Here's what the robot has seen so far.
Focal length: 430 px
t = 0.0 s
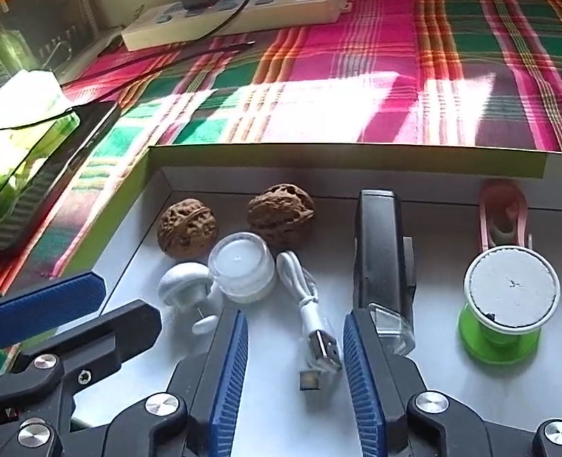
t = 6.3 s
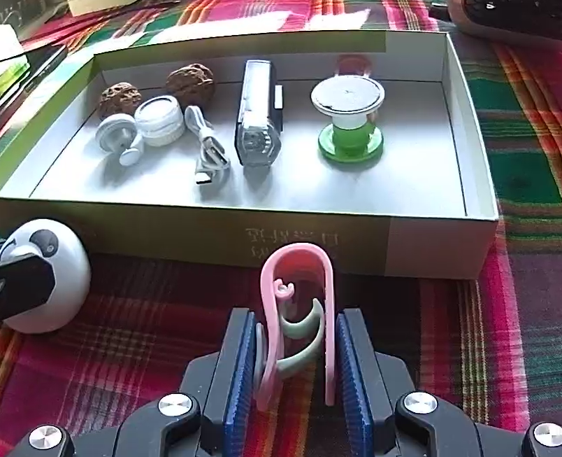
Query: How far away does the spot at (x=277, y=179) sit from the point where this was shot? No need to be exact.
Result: 21 centimeters.
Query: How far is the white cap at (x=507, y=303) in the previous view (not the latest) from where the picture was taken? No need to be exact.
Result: About 12 centimeters.
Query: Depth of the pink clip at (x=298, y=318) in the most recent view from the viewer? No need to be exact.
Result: Maybe 12 centimeters.
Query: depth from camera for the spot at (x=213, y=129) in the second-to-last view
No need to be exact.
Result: The depth is 29 centimeters.
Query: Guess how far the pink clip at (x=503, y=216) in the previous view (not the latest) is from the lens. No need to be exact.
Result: It's 16 centimeters away.
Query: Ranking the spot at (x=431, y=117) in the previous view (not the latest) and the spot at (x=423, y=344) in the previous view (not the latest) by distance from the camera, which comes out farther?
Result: The spot at (x=431, y=117) in the previous view (not the latest), by depth.
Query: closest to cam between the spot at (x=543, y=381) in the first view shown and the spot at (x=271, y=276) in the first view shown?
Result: the spot at (x=543, y=381) in the first view shown
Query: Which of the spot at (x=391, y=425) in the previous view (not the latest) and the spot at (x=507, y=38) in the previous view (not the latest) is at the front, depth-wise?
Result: The spot at (x=391, y=425) in the previous view (not the latest) is closest.
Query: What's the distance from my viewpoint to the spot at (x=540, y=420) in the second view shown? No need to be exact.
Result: 12 centimeters.
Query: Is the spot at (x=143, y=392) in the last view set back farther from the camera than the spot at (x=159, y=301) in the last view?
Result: No
